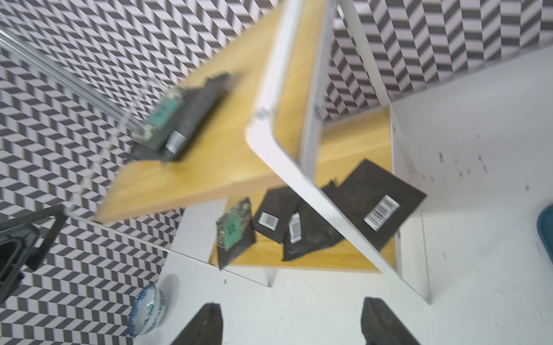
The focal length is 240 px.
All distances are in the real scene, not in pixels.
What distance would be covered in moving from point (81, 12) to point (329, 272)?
0.716 metres

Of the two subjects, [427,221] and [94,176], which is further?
[94,176]

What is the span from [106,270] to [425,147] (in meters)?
0.861

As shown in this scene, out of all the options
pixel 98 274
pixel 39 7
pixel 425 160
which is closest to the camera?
pixel 425 160

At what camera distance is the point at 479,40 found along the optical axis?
1.367 feet

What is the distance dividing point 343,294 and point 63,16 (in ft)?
2.599

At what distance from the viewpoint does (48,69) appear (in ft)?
2.137

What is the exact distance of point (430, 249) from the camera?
353 millimetres

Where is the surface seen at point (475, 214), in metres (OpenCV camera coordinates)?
(0.279, 0.055, 0.342)

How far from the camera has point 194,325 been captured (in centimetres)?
8.5

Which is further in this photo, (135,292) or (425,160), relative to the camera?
(135,292)

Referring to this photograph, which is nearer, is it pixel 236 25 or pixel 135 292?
pixel 236 25

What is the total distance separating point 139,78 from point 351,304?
0.705 meters

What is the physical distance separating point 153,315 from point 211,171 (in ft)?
2.003

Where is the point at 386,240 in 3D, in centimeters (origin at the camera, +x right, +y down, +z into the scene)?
(10.2, 5.8, 22.5)

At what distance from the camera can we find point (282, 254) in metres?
0.297

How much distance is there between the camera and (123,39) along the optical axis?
21.96 inches

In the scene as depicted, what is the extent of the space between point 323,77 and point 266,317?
43.8 centimetres

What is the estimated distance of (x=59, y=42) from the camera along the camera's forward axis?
0.607 metres

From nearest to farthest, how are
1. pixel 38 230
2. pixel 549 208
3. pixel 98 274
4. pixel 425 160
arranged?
pixel 38 230
pixel 549 208
pixel 425 160
pixel 98 274

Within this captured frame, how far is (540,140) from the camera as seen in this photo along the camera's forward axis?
33.9 cm

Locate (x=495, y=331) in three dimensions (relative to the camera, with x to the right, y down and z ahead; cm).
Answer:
(25.0, 16.9, 27.7)

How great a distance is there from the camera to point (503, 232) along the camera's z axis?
31.5cm
